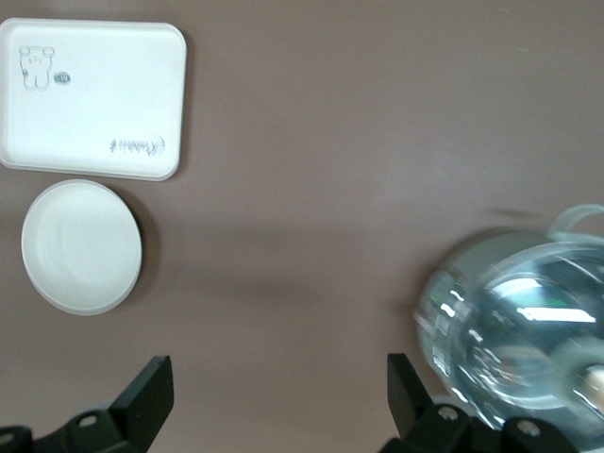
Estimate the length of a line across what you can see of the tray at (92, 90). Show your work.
True size ≈ 22.2 cm
Opposite edges: (88, 173), (93, 21)
Apparent size = √((93 − 88)² + (173 − 21)²) = 152 px
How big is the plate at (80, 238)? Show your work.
True size ≈ 20.6 cm
Opposite edges: (81, 180), (81, 314)
Apparent size = 314 − 180 = 134 px
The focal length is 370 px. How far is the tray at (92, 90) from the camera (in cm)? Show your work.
Distance = focal length × true size ÷ apparent size = 370 × 22.2 ÷ 152 = 54.0 cm
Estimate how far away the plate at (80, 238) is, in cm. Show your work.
Distance = focal length × true size ÷ apparent size = 370 × 20.6 ÷ 134 = 56.9 cm
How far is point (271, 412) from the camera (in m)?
0.54
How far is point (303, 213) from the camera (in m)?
0.51
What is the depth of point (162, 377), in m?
0.14
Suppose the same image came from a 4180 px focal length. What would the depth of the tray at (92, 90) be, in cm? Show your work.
Distance = focal length × true size ÷ apparent size = 4180 × 22.2 ÷ 152 = 610.5 cm
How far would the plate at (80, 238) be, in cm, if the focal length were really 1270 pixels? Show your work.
Distance = focal length × true size ÷ apparent size = 1270 × 20.6 ÷ 134 = 195.2 cm
